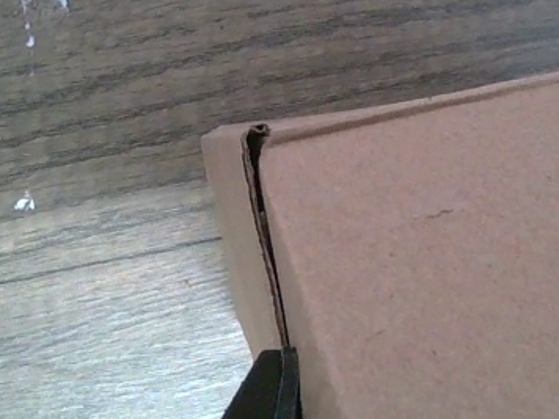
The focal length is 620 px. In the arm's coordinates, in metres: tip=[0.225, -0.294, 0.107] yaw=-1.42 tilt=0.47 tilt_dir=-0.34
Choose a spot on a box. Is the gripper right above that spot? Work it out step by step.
Box: pixel (523, 280)
Where the gripper would land: (232, 268)
Gap right in the picture ~ 0.019 m
Gap up in the picture ~ 0.021 m
Picture right, in the arm's axes = (cos(yaw), sin(yaw)) = (cos(-1.42), sin(-1.42)) = (0.150, -0.989)
Picture up, in the arm's axes = (-sin(yaw), cos(yaw)) = (0.989, 0.150)
Move = gap right * picture right + gap up * picture up = 0.019 * (0.150, -0.989) + 0.021 * (0.989, 0.150) = (0.024, -0.016) m
Goal = tip + move = (0.225, -0.294) + (0.024, -0.016) = (0.249, -0.310) m
Distance to move = sqrt(0.024**2 + (-0.016)**2) = 0.029 m
Lined up (within 0.02 m)? 0.029 >= 0.02, so no
